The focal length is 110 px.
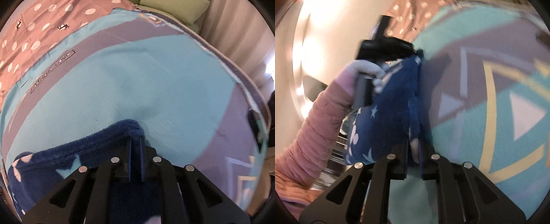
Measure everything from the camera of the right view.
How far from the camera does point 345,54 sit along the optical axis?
4.074ft

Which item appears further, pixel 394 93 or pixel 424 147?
pixel 394 93

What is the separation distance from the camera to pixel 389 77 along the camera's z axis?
0.702 ft

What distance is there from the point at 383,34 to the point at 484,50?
0.192 metres

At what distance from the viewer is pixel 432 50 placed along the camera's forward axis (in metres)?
0.225

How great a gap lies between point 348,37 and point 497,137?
176.1cm

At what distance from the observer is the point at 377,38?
0.166m

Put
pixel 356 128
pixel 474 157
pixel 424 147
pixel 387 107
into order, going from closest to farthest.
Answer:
pixel 474 157 < pixel 424 147 < pixel 387 107 < pixel 356 128

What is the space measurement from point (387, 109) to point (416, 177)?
107 millimetres

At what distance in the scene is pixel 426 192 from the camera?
8.6 centimetres

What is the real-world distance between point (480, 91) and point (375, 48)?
0.611 ft

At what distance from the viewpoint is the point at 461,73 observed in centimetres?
13.3

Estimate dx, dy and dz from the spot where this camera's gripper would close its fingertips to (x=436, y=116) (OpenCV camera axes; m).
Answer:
(0.028, -0.027, 0.001)

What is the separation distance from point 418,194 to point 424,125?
0.292ft

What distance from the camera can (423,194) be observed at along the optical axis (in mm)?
86

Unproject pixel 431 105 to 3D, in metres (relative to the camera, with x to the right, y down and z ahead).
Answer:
(0.025, -0.005, 0.145)

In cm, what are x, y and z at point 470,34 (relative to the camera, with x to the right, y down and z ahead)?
(12.7, -16.2, 16.3)

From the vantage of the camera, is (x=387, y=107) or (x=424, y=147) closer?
(x=424, y=147)

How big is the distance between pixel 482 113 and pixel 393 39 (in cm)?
20.1

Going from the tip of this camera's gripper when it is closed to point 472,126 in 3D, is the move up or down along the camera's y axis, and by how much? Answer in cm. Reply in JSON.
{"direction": "up", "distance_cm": 2.0}

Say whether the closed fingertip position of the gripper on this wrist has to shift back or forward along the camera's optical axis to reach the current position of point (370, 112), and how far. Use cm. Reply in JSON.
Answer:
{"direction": "forward", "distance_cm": 6.2}

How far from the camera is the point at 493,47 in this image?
0.362 ft

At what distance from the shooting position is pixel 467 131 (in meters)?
0.091

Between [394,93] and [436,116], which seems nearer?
[436,116]

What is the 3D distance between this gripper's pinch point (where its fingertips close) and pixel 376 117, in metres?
0.076

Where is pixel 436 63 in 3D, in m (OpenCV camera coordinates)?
(0.044, -0.087, 0.188)

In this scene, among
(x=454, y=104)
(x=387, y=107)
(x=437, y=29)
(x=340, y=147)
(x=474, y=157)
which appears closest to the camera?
(x=474, y=157)
